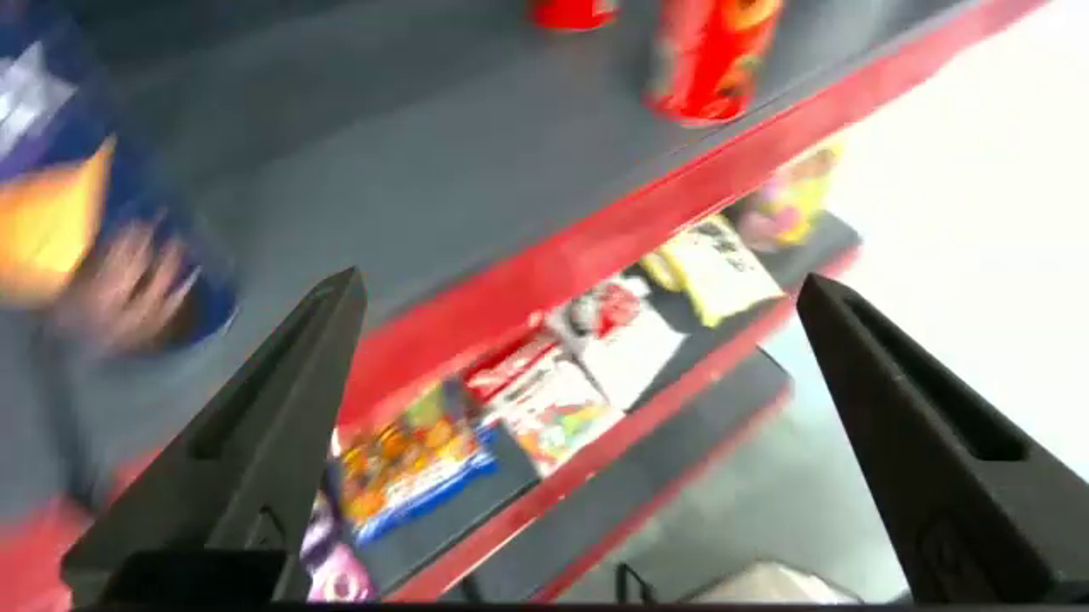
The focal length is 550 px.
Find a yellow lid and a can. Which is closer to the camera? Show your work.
Yellow lid: at (51, 201), depth: about 16.5 cm
Can: at (712, 43), depth: about 31.2 cm
Compare the depths: 16.5 < 31.2
Closer to the camera: yellow lid
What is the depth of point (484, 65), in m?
0.382
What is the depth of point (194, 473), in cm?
7.2
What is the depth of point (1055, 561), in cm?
6.4
